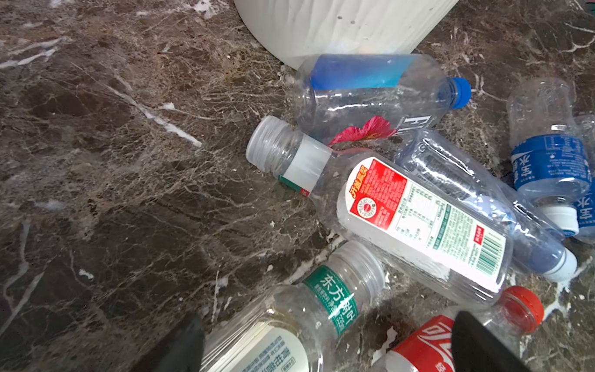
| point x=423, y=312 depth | 249 mm |
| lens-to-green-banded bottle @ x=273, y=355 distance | 163 mm |
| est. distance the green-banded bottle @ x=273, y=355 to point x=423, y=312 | 148 mm |
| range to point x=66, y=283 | 205 mm |
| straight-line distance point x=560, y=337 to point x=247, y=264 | 304 mm |
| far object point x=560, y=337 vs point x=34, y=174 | Point x=560, y=337 |
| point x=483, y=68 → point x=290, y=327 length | 386 mm |
